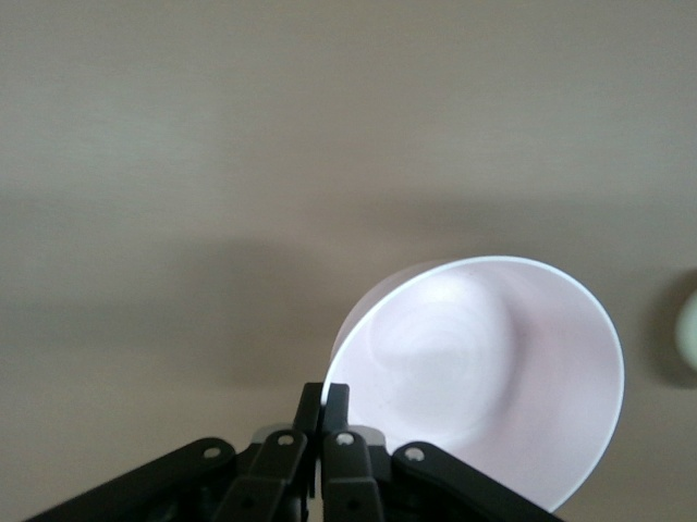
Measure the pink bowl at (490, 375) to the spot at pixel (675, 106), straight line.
287 millimeters
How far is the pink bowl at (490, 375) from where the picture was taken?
214 millimeters
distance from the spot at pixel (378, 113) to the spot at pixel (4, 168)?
265 millimeters
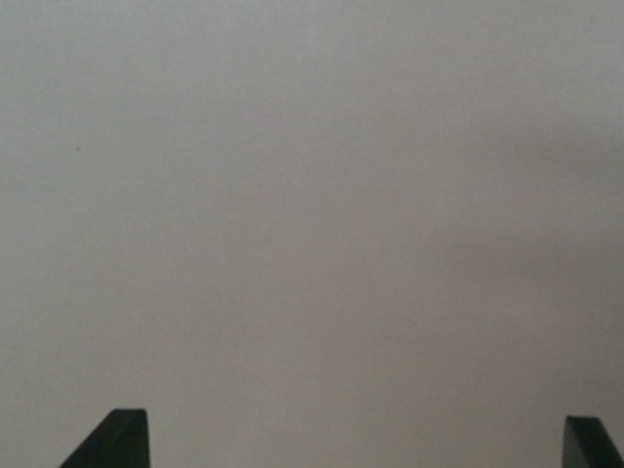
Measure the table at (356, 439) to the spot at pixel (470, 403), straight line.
113 millimeters
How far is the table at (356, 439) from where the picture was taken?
671 millimeters
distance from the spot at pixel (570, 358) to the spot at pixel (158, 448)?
395 millimeters
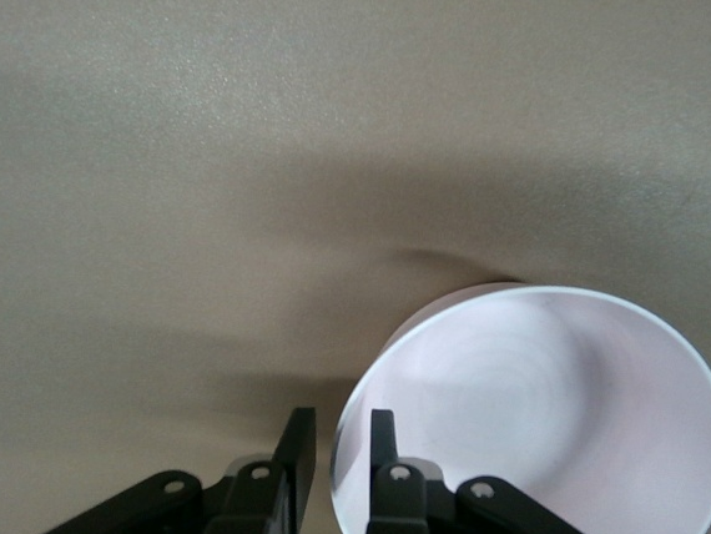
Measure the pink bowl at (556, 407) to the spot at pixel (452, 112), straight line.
116 millimeters
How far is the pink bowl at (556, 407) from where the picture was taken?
181 millimeters
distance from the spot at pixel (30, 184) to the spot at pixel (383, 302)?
128 millimeters
